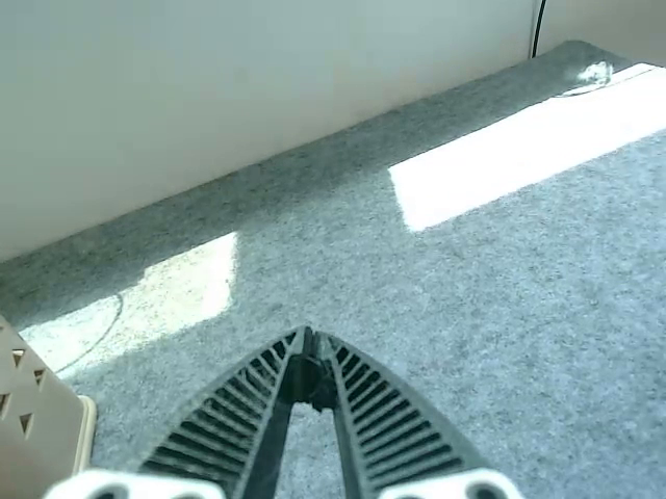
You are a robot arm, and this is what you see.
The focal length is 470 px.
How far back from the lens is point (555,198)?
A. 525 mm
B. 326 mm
B

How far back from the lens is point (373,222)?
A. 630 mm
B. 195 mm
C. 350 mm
C

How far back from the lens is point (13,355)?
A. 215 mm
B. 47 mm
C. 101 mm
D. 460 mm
A

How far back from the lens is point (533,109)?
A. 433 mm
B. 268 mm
A

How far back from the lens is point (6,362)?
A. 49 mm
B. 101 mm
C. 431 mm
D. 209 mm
D

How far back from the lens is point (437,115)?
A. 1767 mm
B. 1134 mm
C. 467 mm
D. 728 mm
C

